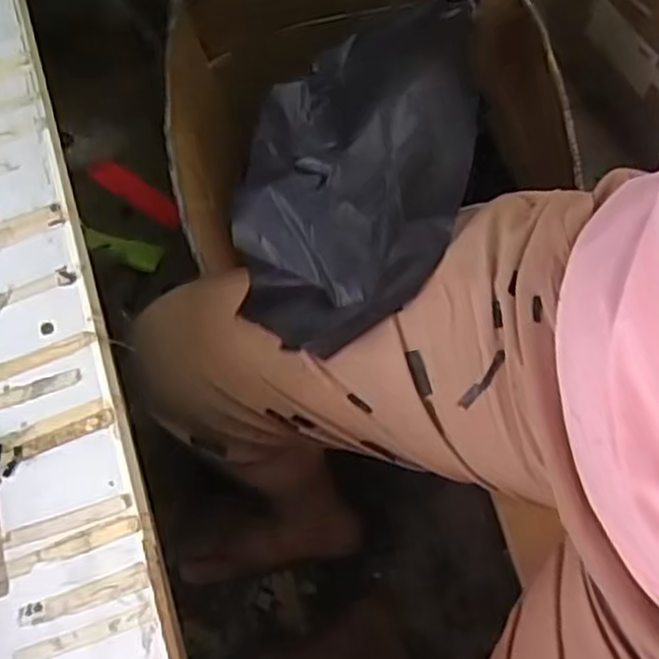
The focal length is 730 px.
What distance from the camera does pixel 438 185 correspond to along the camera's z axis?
21.22 inches

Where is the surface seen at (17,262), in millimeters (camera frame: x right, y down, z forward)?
(-205, -46, 482)

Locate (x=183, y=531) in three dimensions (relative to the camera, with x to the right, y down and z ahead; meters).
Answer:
(-0.178, 0.242, 0.940)

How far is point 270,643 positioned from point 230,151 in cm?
68.1

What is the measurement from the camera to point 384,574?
1.106 m

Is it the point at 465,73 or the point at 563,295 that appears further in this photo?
the point at 465,73

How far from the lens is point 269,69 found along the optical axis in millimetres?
1031

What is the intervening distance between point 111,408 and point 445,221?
0.866ft

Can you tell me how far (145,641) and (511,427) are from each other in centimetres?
26.1

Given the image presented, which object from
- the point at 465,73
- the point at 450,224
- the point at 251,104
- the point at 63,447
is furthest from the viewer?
the point at 251,104

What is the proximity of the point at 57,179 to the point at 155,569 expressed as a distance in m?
0.259

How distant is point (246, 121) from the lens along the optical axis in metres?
1.089

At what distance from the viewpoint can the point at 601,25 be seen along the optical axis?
1.050m

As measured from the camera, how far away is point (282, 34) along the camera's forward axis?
38.44 inches

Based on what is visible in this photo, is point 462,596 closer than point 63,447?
No

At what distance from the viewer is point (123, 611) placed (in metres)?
0.425

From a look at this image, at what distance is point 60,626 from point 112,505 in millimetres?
66

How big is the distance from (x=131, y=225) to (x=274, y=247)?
0.641 m

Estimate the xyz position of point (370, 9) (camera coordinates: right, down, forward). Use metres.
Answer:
(0.058, -0.455, 0.985)

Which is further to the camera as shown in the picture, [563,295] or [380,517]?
[380,517]

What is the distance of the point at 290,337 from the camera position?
0.503 meters

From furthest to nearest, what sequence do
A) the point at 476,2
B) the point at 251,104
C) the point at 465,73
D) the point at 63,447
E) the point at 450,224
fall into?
the point at 251,104
the point at 476,2
the point at 465,73
the point at 450,224
the point at 63,447

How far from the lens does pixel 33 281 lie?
0.479 m
